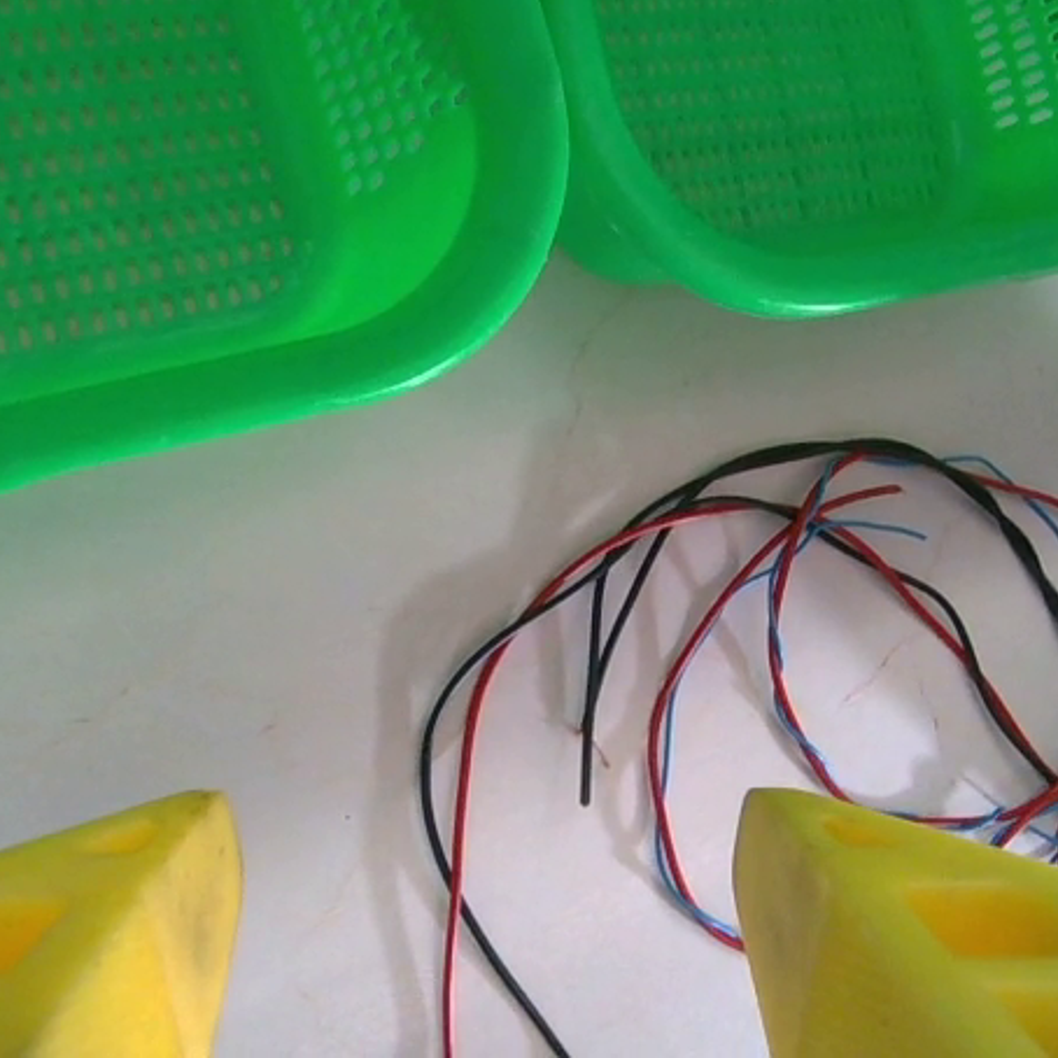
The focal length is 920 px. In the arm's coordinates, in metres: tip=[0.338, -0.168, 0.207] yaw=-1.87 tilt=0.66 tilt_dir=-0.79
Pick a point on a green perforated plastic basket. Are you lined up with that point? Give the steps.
Green perforated plastic basket: pixel (826, 124)
Where the gripper would land if lowered straight down: (268, 694)
Offset right in the picture ~ 0.208 m
Offset up in the picture ~ 0.209 m
Picture right, in the arm's axes = (cos(yaw), sin(yaw)) = (cos(-1.87), sin(-1.87)) = (-0.295, -0.956)
Picture up, in the arm's axes = (-sin(yaw), cos(yaw)) = (0.956, -0.295)
Move = offset right * picture right + offset up * picture up = 0.208 * (-0.295, -0.956) + 0.209 * (0.956, -0.295) = (0.138, -0.261) m
Target = tip + move = (0.338, -0.168) + (0.138, -0.261) = (0.476, -0.429) m
Length of the move = sqrt(0.138**2 + (-0.261)**2) = 0.295 m
Lined up (within 0.02 m)? 0.295 >= 0.02, so no
